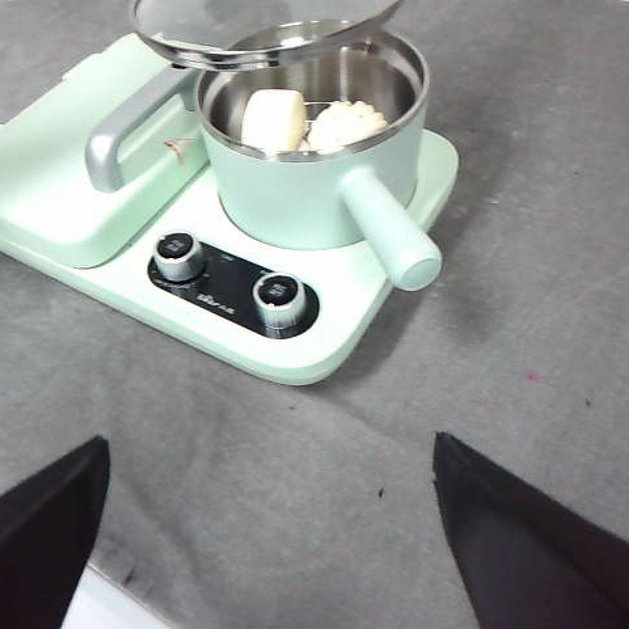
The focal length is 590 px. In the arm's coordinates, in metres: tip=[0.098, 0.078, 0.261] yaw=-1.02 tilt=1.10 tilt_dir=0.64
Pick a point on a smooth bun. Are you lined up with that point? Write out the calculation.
Smooth bun: at (274, 118)
Spot straight below the gripper: below the picture
Offset right in the picture: about -0.016 m
Offset up in the picture: about 0.315 m
Picture right, in the arm's axes = (cos(yaw), sin(yaw)) = (cos(-1.02), sin(-1.02)) = (0.523, -0.852)
Picture up, in the arm's axes = (-sin(yaw), cos(yaw)) = (0.852, 0.523)
Move = offset right * picture right + offset up * picture up = -0.016 * (0.523, -0.852) + 0.315 * (0.852, 0.523) = (0.260, 0.178) m
New position = tip + move = (0.098, 0.078) + (0.260, 0.178) = (0.358, 0.256) m
Length of the move = sqrt(0.260^2 + 0.178^2) = 0.315 m
Lined up (within 0.02 m)? 0.315 >= 0.02, so no
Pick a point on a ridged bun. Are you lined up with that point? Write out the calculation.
Ridged bun: at (349, 127)
Spot straight below the gripper: below the picture
Offset right in the picture: about 0.035 m
Offset up in the picture: about 0.306 m
Picture right, in the arm's axes = (cos(yaw), sin(yaw)) = (cos(-1.02), sin(-1.02)) = (0.523, -0.852)
Picture up, in the arm's axes = (-sin(yaw), cos(yaw)) = (0.852, 0.523)
Move = offset right * picture right + offset up * picture up = 0.035 * (0.523, -0.852) + 0.306 * (0.852, 0.523) = (0.279, 0.130) m
New position = tip + move = (0.098, 0.078) + (0.279, 0.130) = (0.377, 0.208) m
Length of the move = sqrt(0.279^2 + 0.130^2) = 0.308 m
Lined up (within 0.02 m)? 0.308 >= 0.02, so no
